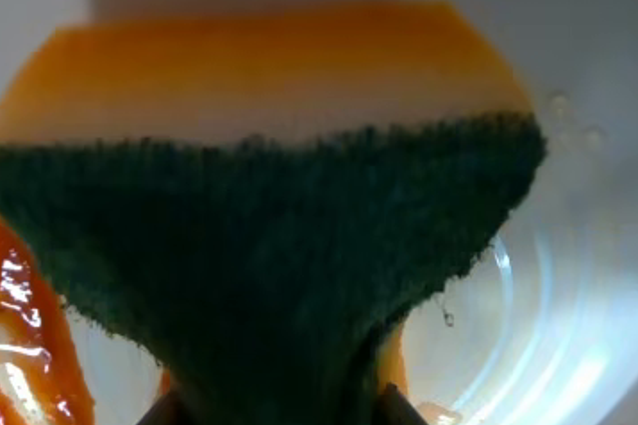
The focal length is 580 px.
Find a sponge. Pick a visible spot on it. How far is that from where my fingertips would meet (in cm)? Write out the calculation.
Where the fingertips would meet: at (280, 408), depth: about 9.5 cm
Sponge: at (254, 172), depth: about 6.5 cm
Forward = object depth - fingertip depth = 6.5 - 9.5 = -3.0 cm
Right of the fingertips: about -0.3 cm
Down from the fingertips: about -3.7 cm
Distance = sqrt(forward^2 + right^2 + down^2) = sqrt((-3.0)^2 + (-0.3)^2 + (-3.7)^2) = 4.8 cm
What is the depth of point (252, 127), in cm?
6.6
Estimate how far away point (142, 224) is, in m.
0.068
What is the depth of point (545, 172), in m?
0.096
